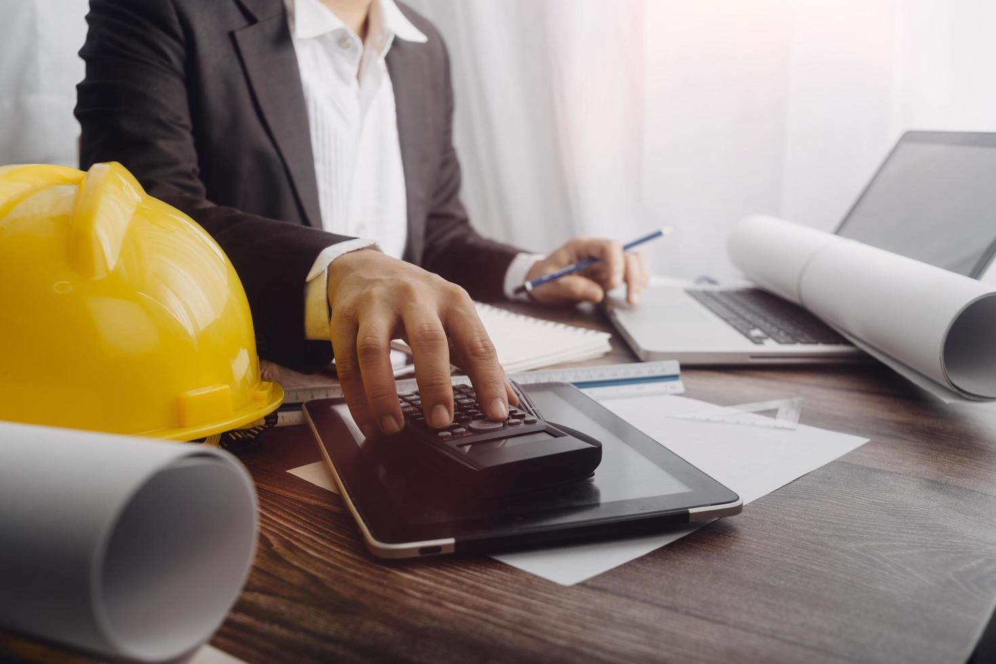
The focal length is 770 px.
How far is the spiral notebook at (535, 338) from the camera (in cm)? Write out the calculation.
Edge pixels: (479, 318), (611, 348)
True size ≈ 15.6 cm
Apparent size = √((611 − 479)² + (348 − 318)²) = 135 px
Distance from the camera = focal length × true size / apparent size = 770 × 15.6 / 135 = 89.0 cm
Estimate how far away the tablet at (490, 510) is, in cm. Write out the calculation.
Edge pixels: (354, 522), (737, 494)
True size ≈ 22.6 cm
Apparent size = √((737 − 354)² + (522 − 494)²) = 384 px
Distance from the camera = focal length × true size / apparent size = 770 × 22.6 / 384 = 45.3 cm
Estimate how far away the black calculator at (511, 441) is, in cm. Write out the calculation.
Edge pixels: (397, 438), (601, 443)
True size ≈ 12.6 cm
Apparent size = √((601 − 397)² + (443 − 438)²) = 204 px
Distance from the camera = focal length × true size / apparent size = 770 × 12.6 / 204 = 47.6 cm
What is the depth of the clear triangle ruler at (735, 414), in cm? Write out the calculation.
Edge pixels: (670, 415), (800, 415)
True size ≈ 11.7 cm
Apparent size = 800 − 670 = 130 px
Distance from the camera = focal length × true size / apparent size = 770 × 11.7 / 130 = 69.3 cm
